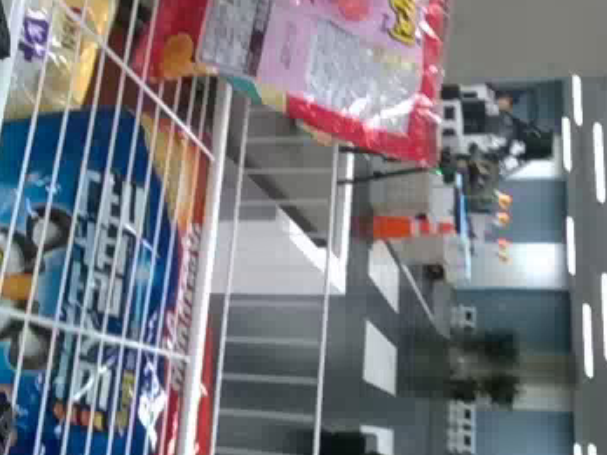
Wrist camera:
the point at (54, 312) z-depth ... 0.47 m
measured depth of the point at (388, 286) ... 6.95 m
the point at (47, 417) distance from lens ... 0.45 m
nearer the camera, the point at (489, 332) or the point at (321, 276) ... the point at (321, 276)
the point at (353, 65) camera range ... 0.50 m
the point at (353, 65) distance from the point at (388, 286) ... 6.54 m
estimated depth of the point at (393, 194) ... 6.42 m
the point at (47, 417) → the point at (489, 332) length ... 7.88 m
